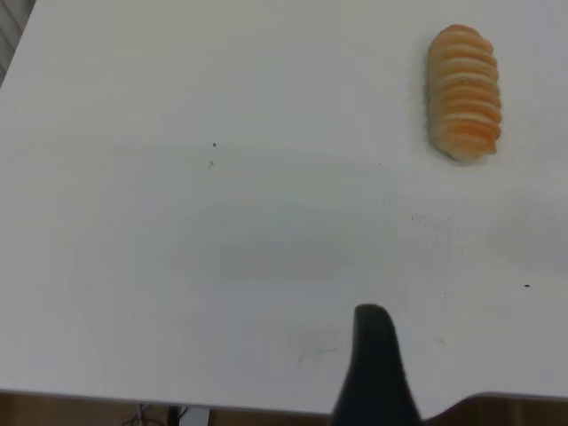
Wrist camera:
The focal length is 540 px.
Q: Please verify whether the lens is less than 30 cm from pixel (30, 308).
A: no
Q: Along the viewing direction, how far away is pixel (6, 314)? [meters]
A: 0.415 m
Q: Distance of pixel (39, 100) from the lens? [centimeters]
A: 51.1 cm
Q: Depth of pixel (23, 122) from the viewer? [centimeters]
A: 49.8 cm
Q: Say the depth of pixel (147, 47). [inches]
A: 21.6 in
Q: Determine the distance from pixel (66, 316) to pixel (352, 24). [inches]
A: 15.8 in
